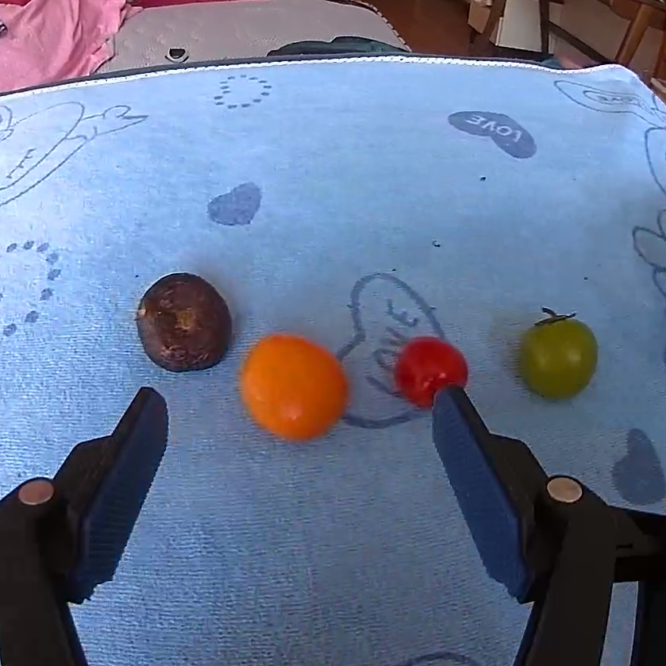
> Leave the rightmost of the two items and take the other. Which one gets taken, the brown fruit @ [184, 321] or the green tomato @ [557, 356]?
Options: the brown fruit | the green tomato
the brown fruit
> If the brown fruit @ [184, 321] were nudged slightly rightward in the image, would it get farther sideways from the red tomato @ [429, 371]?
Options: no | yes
no
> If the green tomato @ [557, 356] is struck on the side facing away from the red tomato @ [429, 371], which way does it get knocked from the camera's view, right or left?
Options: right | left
left
